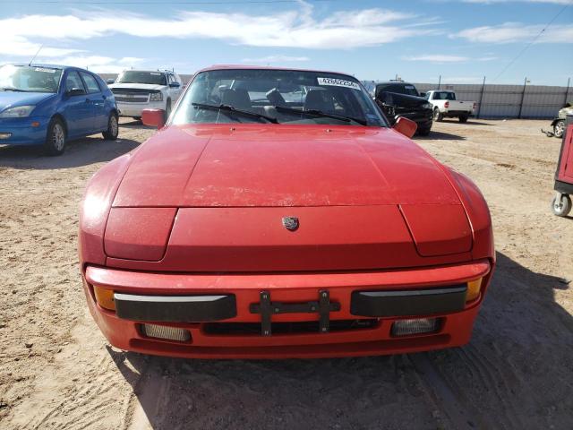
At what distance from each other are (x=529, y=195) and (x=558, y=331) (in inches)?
153

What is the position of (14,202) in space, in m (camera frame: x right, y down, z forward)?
(-3.09, -0.15, 4.86)

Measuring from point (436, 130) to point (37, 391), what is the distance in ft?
52.8

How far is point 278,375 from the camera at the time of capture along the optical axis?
6.60 feet

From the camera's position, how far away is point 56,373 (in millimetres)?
2014

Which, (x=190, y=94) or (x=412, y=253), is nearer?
(x=412, y=253)

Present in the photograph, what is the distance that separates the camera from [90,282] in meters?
1.63

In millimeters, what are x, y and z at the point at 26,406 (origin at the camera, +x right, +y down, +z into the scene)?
(-1096, 805, 1800)

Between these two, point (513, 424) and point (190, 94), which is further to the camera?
point (190, 94)

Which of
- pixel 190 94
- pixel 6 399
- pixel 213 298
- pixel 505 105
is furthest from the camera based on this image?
pixel 505 105

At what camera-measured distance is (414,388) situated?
76.7 inches

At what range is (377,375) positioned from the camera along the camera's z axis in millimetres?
2029

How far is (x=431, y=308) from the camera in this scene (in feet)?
5.39

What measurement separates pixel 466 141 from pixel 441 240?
39.7 feet

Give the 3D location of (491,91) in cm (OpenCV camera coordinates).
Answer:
(1327, -798, 2770)

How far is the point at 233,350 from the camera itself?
1.68m

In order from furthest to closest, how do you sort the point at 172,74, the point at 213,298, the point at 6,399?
the point at 172,74
the point at 6,399
the point at 213,298

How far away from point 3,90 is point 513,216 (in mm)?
8267

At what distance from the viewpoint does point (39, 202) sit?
4.85 meters

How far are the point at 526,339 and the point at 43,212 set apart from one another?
450 centimetres

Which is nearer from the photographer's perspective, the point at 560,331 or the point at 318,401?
the point at 318,401

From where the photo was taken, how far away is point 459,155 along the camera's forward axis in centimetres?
932

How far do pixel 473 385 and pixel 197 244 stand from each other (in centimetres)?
143
